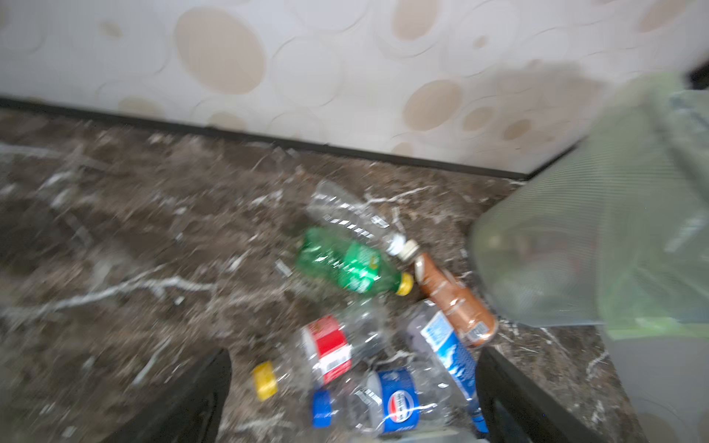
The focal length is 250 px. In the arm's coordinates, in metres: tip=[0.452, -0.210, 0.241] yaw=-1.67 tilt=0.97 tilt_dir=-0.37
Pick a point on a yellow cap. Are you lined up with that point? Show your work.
Yellow cap: pixel (264, 377)
Spot straight below the gripper: (274, 356)
Offset right in the image ~ -0.012 m
Offset up in the image ~ -0.016 m
Image right, in the arm's axes = (cos(yaw), sin(yaw)) = (cos(-1.67), sin(-1.67)) = (-0.099, -0.995)
Image up, in the arm's axes = (-sin(yaw), cos(yaw)) = (0.995, -0.099)
Move = offset right * image right + offset up * image up = -0.012 * (-0.099, -0.995) + (-0.016) * (0.995, -0.099) = (-0.015, 0.014) m
New position = tip + move = (0.452, -0.210) + (-0.015, 0.014) = (0.437, -0.196) m
Distance to move = sqrt((-0.015)**2 + 0.014**2) = 0.021 m
Lined up (within 0.02 m)? 0.021 >= 0.02, so no
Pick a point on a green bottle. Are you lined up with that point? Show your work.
Green bottle: pixel (336, 259)
Spot straight below the gripper: (274, 356)
Offset right in the image ~ 0.056 m
Offset up in the image ~ 0.101 m
Image right, in the arm's axes = (cos(yaw), sin(yaw)) = (cos(-1.67), sin(-1.67)) = (-0.099, -0.995)
Image up, in the arm's axes = (-sin(yaw), cos(yaw)) = (0.995, -0.099)
Move = offset right * image right + offset up * image up = 0.056 * (-0.099, -0.995) + 0.101 * (0.995, -0.099) = (0.095, -0.066) m
New position = tip + move = (0.452, -0.210) + (0.095, -0.066) = (0.547, -0.276) m
Distance to move = sqrt(0.095**2 + (-0.066)**2) = 0.116 m
Lined up (within 0.02 m)? 0.116 >= 0.02, so no
